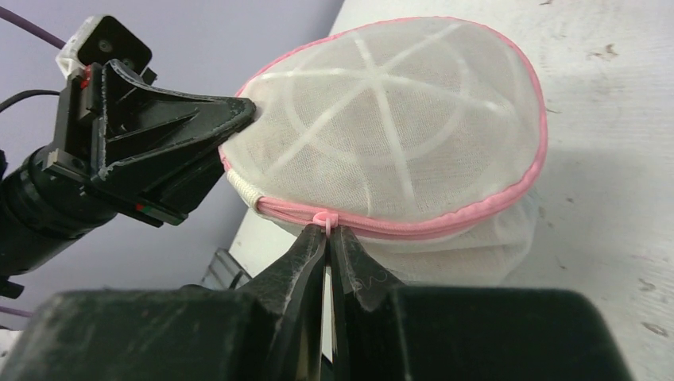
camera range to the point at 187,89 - 62.4 centimetres
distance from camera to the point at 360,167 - 14.1 centimetres
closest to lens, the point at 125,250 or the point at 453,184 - the point at 453,184
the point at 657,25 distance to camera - 25.3 centimetres
